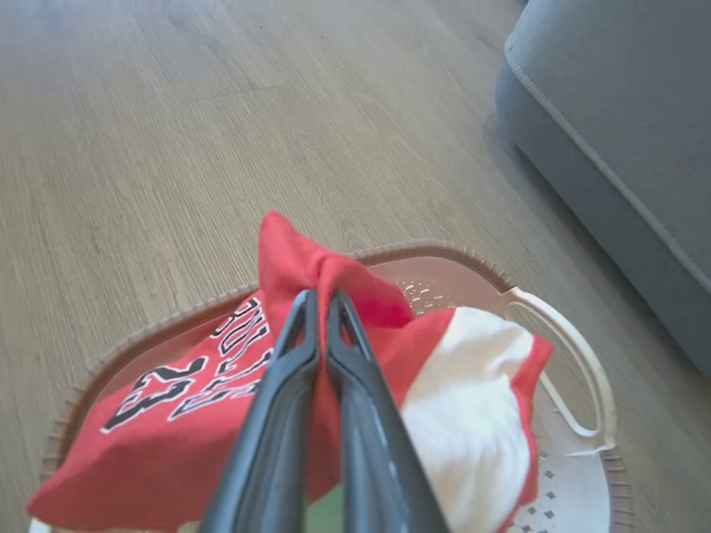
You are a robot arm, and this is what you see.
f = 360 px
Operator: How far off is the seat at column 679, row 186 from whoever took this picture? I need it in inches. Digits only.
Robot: 14.6
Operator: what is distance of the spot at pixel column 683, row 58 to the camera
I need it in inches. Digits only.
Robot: 13.0
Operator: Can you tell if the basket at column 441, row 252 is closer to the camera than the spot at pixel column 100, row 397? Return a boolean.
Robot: false
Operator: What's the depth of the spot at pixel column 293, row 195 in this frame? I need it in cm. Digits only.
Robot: 43.8
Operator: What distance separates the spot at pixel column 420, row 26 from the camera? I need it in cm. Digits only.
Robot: 67.4
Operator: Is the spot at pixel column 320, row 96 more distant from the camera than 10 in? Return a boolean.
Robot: true
